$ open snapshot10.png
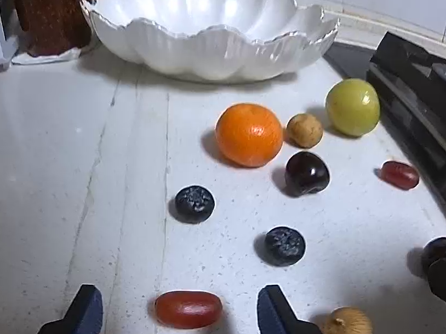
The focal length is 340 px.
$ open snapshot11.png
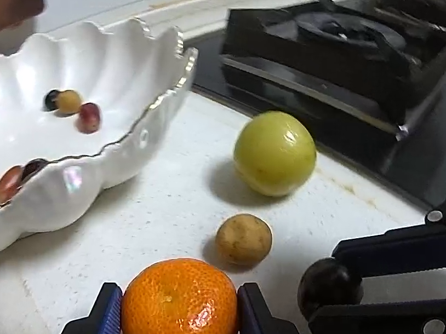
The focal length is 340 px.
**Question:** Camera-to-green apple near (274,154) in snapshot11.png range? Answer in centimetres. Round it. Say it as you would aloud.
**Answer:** Seventeen centimetres.

